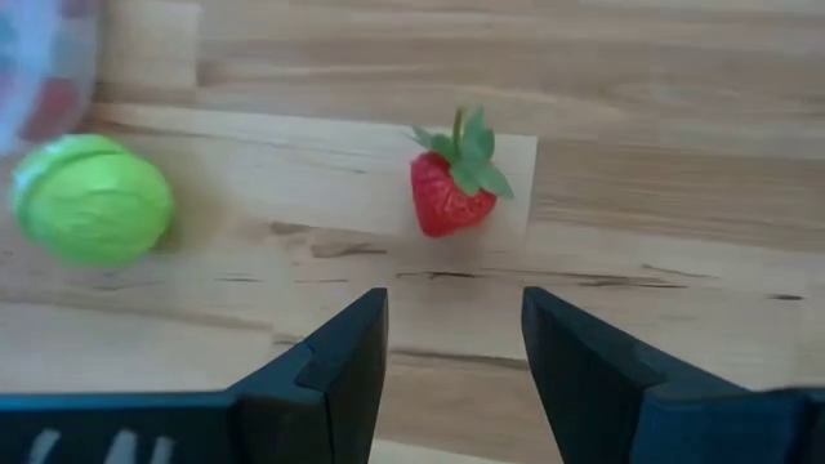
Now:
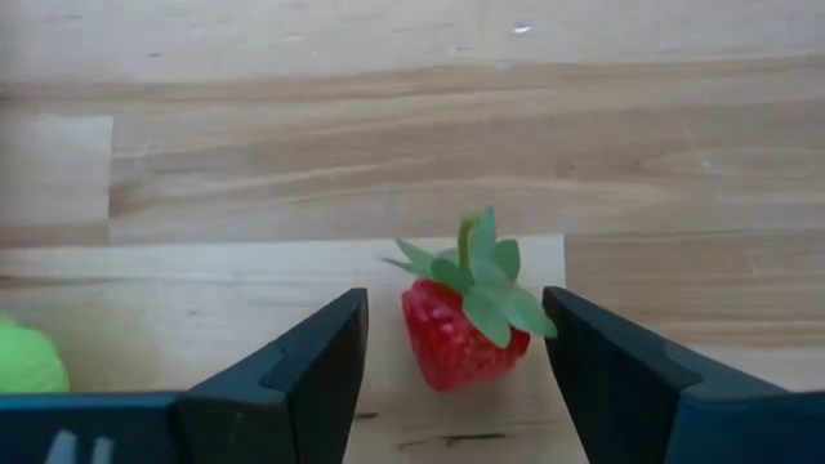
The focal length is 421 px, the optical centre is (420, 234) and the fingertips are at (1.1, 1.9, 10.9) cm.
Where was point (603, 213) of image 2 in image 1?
[570, 124]
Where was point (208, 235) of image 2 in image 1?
[268, 108]
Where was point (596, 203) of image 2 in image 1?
[566, 115]
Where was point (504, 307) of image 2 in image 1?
[479, 177]
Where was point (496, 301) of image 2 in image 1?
[475, 172]
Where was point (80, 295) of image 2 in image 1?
[173, 144]
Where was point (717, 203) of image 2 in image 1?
[657, 124]
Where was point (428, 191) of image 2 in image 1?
[438, 91]
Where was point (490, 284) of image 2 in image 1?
[472, 160]
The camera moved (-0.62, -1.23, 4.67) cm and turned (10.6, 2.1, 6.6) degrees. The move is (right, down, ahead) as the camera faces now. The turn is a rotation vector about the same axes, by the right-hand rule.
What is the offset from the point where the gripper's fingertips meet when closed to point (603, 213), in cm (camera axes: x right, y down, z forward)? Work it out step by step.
In image 1: (570, 124)
Lens distortion: small
With the camera's turn undone = (570, 124) rotated by (-10.6, -2.1, -6.6) degrees = (540, 190)
Parallax in x = 540 - 603 = -63 px
Pixels from centre = 540 - 420 = 120 px
Depth = (focal length × move right - pixels from centre × move ahead) / parallax = (421 × (-0.62) - 120 × 4.67) / (-63) = (-261.02 - 560.4) / (-63) = -821.42 / (-63) = 13.0 cm
Right of the camera = (x - centre x) × depth / focal length = (603 - 420) × 13.0 / 421 = 5.7 cm
Down from the camera = (y - centre y) × depth / focal length = (213 - 234) × 13.0 / 421 = -0.6 cm
Offset = (right, down, depth) - fingertips = (5.7, -0.6, 13.0) - (1.1, 1.9, 10.9) = (4.6, -2.5, 2.1) cm
Would the fingertips close on that exact spot? no
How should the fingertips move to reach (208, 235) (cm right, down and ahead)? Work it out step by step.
In image 1: (268, 108)
Lens distortion: small
With the camera's turn undone = (268, 108) rotated by (-10.6, -2.1, -6.6) degrees = (247, 207)
Parallax in x = 247 - 208 = 39 px
Pixels from centre = 247 - 420 = -173 px
Depth = (focal length × move right - pixels from centre × move ahead) / parallax = (421 × (-0.62) - (-173) × 4.67) / 39 = (-261.02 - (-807.91)) / 39 = 546.89 / 39 = 14.0 cm
Right of the camera = (x - centre x) × depth / focal length = (208 - 420) × 14.0 / 421 = -7.0 cm
Down from the camera = (y - centre y) × depth / focal length = (235 - 234) × 14.0 / 421 = 0.0 cm
Offset = (right, down, depth) - fingertips = (-7.0, 0.0, 14.0) - (1.1, 1.9, 10.9) = (-8.1, -1.9, 3.1) cm
Would the fingertips close on that exact spot? no
